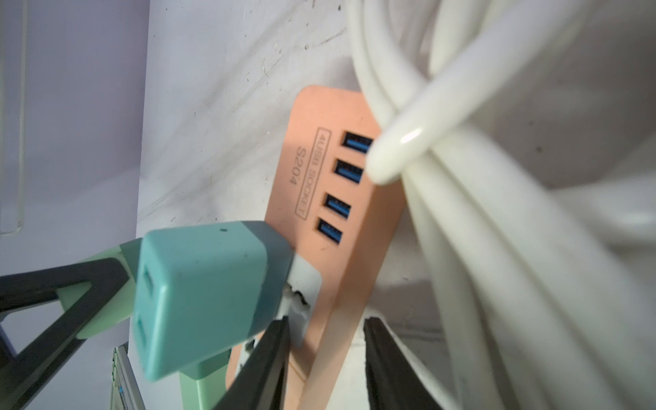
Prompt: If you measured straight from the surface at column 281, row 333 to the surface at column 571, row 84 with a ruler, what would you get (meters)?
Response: 0.119 meters.

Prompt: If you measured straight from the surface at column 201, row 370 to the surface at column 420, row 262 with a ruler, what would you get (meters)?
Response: 0.175 meters.

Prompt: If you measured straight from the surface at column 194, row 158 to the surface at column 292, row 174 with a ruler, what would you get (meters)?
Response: 0.184 meters.

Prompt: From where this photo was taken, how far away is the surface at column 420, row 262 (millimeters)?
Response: 95 millimeters.

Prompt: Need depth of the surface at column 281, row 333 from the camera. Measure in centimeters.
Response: 8.6 centimeters.

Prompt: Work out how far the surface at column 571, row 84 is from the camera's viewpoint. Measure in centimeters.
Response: 6.7 centimeters.

